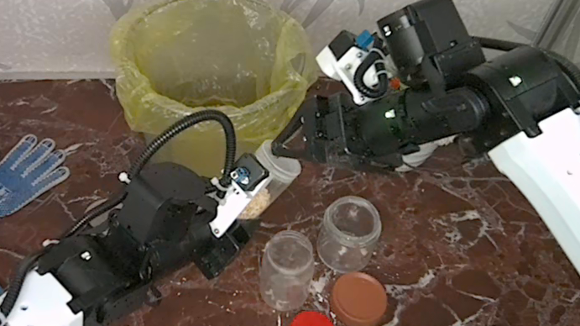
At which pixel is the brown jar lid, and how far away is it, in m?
(357, 301), 0.921 m
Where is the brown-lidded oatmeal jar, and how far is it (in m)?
(347, 237), 0.888 m
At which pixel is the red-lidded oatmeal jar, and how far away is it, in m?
(285, 265), 0.843 m
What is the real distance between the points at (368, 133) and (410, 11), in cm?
12.7
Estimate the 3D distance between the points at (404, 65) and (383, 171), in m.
0.130
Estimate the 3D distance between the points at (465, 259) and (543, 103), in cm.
57.3
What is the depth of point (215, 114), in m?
0.587
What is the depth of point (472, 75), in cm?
48.8
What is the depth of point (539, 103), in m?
0.478
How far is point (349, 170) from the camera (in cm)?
69.8
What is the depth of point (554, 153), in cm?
46.3
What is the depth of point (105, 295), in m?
0.533
